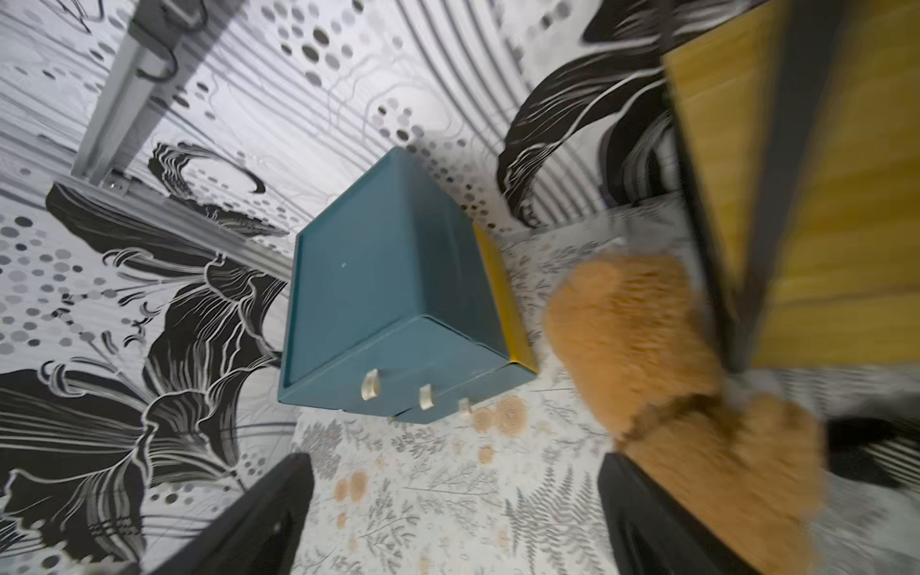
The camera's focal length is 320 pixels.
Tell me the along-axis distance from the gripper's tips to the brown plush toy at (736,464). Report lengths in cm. 7 centimetres
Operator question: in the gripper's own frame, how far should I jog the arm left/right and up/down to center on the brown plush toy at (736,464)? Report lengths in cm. Right: 17 centimetres; down: 9 centimetres
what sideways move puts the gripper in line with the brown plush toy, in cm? Right: 17 centimetres
